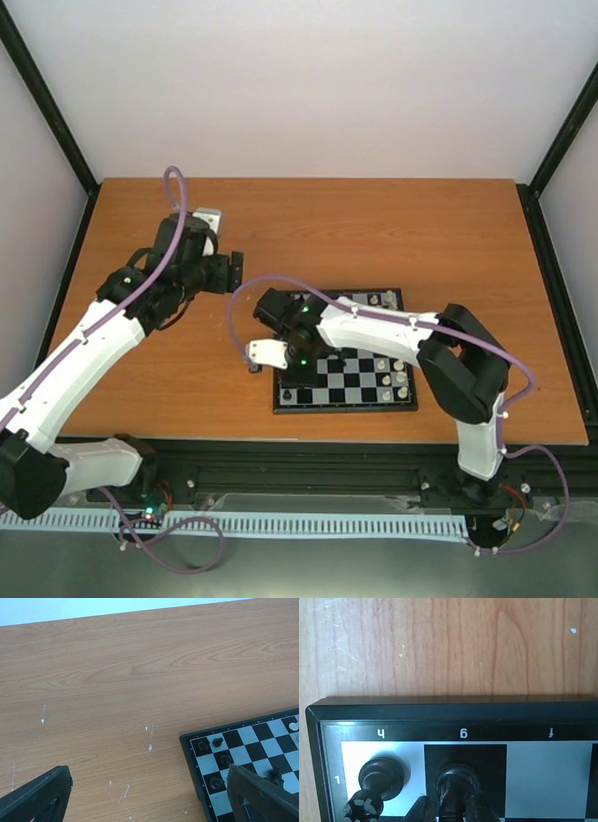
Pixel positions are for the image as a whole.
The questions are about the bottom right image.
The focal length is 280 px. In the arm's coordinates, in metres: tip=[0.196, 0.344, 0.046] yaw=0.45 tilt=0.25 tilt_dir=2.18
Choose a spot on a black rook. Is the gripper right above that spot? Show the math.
Black rook: at (382, 775)
Where the gripper would land: (449, 809)
Error right in the image ≈ -0.025 m
Error up in the image ≈ 0.008 m
Image right, in the arm's axes = (cos(yaw), sin(yaw)) = (cos(0.45), sin(0.45)) = (0.900, 0.435)
Image up, in the arm's axes = (-sin(yaw), cos(yaw)) = (-0.435, 0.900)
Move = error right × image right + error up × image up = -0.025 × (0.900, 0.435) + 0.008 × (-0.435, 0.900) = (-0.026, -0.004) m
Target = tip + move = (0.196, 0.344) + (-0.026, -0.004) = (0.170, 0.340) m
Length of the move = √((-0.026)² + (-0.004)²) = 0.026 m
Lined up (within 0.02 m)? 0.026 ≥ 0.02, so no
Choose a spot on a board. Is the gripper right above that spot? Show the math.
Board: at (454, 713)
Where the gripper would land: (449, 809)
Error right in the image ≈ 0.001 m
Error up in the image ≈ 0.030 m
Image right, in the arm's axes = (cos(yaw), sin(yaw)) = (cos(0.45), sin(0.45)) = (0.900, 0.435)
Image up, in the arm's axes = (-sin(yaw), cos(yaw)) = (-0.435, 0.900)
Move = error right × image right + error up × image up = 0.001 × (0.900, 0.435) + 0.030 × (-0.435, 0.900) = (-0.012, 0.027) m
Target = tip + move = (0.196, 0.344) + (-0.012, 0.027) = (0.184, 0.371) m
Length of the move = √((-0.012)² + 0.027²) = 0.030 m
Lined up (within 0.02 m)? 0.030 ≥ 0.02, so no
